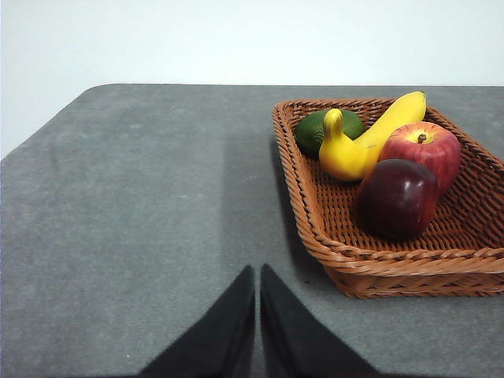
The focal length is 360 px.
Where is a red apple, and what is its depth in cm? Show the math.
Position in the image: (420, 150)
Edge pixels: (394, 132), (457, 173)
Apparent size = sqrt((457 - 394)**2 + (173 - 132)**2) = 75 px
True size ~ 6.6 cm
Distance = focal length * true size / apparent size = 360 * 6.6 / 75 = 31.7 cm
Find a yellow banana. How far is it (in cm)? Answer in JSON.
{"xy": [370, 138], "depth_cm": 36.6}
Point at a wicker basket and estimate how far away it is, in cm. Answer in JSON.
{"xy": [316, 229], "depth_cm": 23.0}
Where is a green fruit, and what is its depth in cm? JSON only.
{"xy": [311, 130], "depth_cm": 40.4}
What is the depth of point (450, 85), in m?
0.731
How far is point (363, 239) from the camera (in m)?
0.307
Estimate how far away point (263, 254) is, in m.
0.301
